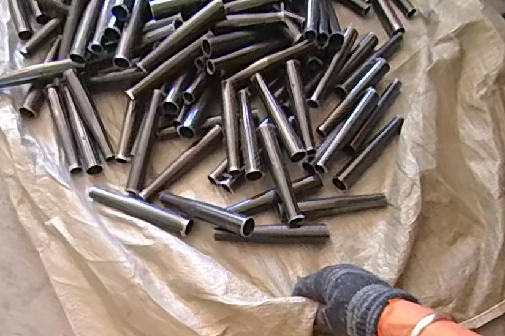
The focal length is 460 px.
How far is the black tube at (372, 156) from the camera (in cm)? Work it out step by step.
Edge pixels: (403, 118), (337, 187)
True span ≈ 13.6 cm
Span in pixels = √((403 − 337)² + (187 − 118)²) = 95 px
Depth = focal length × true span ÷ span in pixels = 460 × 13.6 ÷ 95 = 65.9 cm
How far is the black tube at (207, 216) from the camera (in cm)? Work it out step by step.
Edge pixels: (159, 198), (253, 229)
True span ≈ 12.7 cm
Span in pixels = √((253 − 159)² + (229 − 198)²) = 99 px
Depth = focal length × true span ÷ span in pixels = 460 × 12.7 ÷ 99 = 59.0 cm
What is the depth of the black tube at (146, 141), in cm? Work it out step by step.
Edge pixels: (158, 88), (132, 193)
True span ≈ 15.2 cm
Span in pixels = √((158 − 132)² + (193 − 88)²) = 108 px
Depth = focal length × true span ÷ span in pixels = 460 × 15.2 ÷ 108 = 64.7 cm
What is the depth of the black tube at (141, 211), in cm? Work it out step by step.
Edge pixels: (89, 188), (190, 229)
True span ≈ 14.6 cm
Span in pixels = √((190 − 89)² + (229 − 188)²) = 109 px
Depth = focal length × true span ÷ span in pixels = 460 × 14.6 ÷ 109 = 61.6 cm
